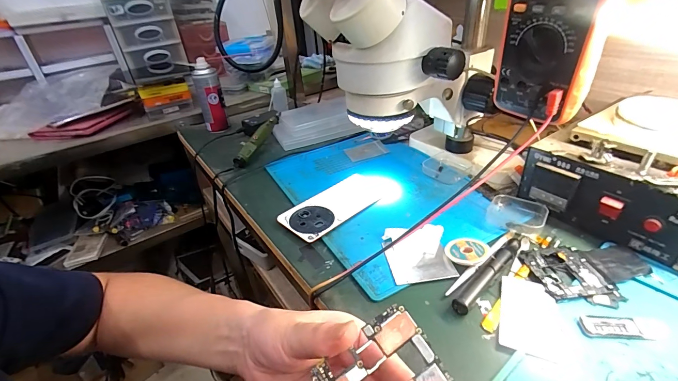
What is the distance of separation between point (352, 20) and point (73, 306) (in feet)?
1.212

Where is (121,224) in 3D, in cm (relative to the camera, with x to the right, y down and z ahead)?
(-55.4, 8.6, 84.3)

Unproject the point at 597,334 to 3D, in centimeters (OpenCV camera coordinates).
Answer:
(22.1, 12.3, 28.3)

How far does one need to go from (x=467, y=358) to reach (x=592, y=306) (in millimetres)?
131

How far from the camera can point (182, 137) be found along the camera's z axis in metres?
0.751

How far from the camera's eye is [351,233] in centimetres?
42.1

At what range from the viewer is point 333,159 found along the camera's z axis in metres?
0.605

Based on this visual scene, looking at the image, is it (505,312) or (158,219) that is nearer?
(505,312)

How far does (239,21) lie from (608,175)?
1150 millimetres

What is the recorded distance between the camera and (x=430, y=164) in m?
0.533

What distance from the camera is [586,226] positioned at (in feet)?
1.255

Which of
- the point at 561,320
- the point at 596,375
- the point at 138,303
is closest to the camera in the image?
the point at 596,375

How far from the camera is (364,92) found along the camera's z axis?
377 millimetres

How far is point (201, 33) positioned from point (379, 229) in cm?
91.6

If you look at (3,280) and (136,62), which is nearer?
(3,280)

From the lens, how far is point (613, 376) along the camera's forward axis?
0.836 ft

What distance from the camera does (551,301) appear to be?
31.3 cm

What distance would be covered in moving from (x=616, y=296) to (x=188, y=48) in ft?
3.859

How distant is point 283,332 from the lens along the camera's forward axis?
0.227m

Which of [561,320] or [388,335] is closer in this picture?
[388,335]

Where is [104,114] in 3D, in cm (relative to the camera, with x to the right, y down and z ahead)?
(-52.6, -17.1, 74.2)

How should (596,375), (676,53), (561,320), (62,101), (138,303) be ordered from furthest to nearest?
(62,101), (676,53), (138,303), (561,320), (596,375)

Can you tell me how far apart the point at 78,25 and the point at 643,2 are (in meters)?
1.252
